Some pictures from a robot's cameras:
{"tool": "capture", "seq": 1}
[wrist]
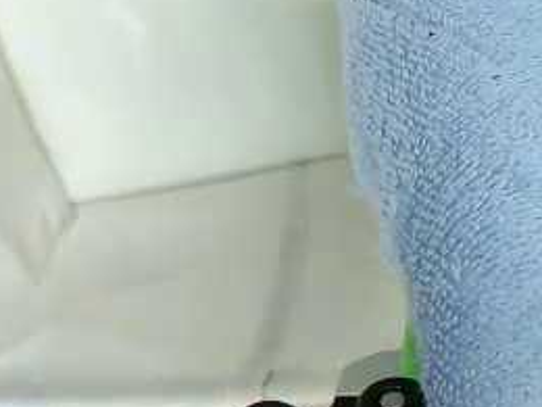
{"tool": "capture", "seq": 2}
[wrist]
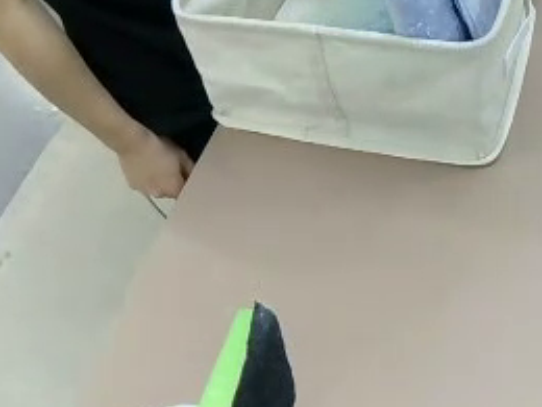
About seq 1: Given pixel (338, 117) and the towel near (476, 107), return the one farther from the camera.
pixel (338, 117)
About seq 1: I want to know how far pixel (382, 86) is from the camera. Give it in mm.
123 mm
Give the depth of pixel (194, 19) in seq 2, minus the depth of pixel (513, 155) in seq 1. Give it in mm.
500 mm
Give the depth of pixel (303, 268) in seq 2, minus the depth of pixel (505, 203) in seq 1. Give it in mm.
506 mm
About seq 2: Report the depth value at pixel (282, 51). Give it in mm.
596 mm
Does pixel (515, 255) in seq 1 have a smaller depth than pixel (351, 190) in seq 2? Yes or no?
yes
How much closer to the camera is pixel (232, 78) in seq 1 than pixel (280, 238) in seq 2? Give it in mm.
305 mm
